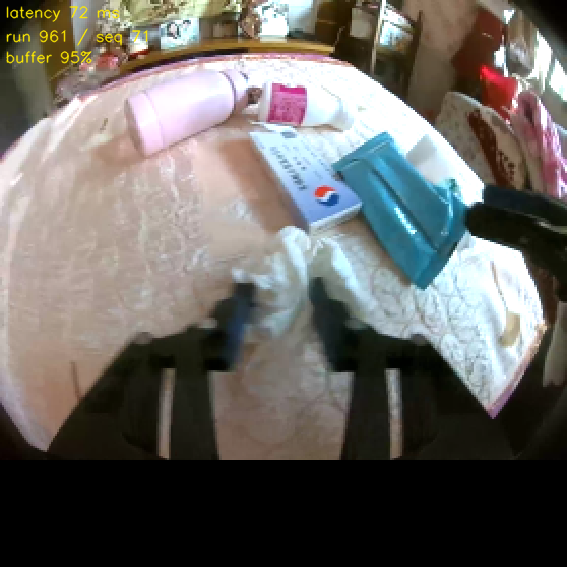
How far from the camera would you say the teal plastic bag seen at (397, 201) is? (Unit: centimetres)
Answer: 14.4 centimeters
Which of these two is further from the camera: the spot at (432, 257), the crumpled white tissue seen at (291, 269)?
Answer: the spot at (432, 257)
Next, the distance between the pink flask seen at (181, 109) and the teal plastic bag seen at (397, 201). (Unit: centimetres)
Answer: 20.2 centimeters
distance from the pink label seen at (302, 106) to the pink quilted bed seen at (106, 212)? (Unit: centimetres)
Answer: 21.7 centimeters
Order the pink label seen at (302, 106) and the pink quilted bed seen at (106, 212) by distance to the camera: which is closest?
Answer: the pink quilted bed
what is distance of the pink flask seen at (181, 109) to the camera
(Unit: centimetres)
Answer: 16.5 centimeters
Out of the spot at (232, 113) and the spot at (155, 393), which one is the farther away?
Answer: the spot at (232, 113)
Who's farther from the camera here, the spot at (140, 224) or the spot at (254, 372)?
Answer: the spot at (140, 224)
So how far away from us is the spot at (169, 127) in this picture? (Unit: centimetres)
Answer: 16.6 centimeters
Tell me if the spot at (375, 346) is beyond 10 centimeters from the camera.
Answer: nope
